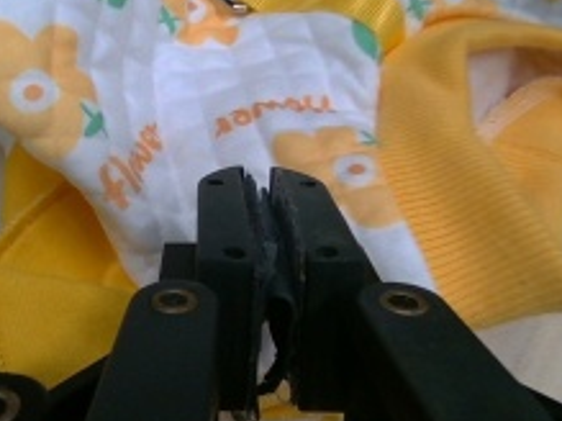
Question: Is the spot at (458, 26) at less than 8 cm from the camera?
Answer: No

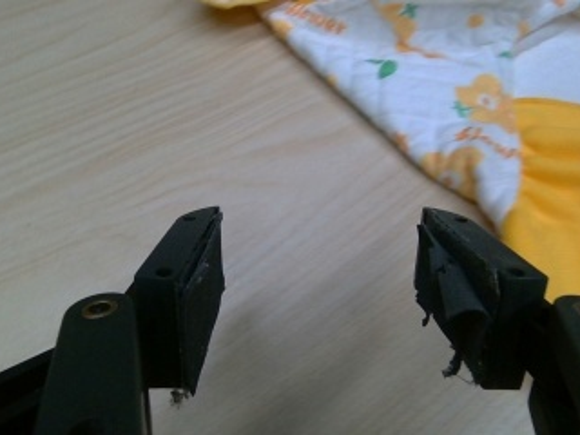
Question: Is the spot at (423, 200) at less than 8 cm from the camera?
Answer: No

